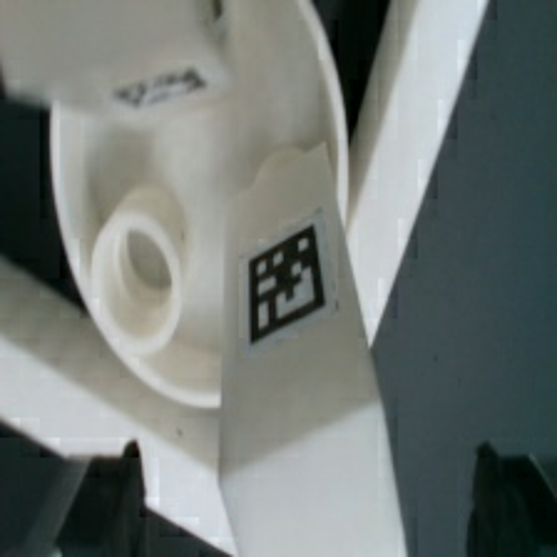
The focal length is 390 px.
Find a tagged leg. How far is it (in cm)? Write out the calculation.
Position in the image: (299, 374)
Endpoints: (224, 372), (366, 348)
Apparent size = sqrt((366 - 224)**2 + (372 - 348)**2) = 144 px
Real size ~ 3.6 cm
Depth = focal length * real size / apparent size = 390 * 3.6 / 144 = 9.8 cm
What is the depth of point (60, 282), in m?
0.172
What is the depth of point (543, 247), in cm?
17.9
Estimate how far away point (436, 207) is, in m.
0.173
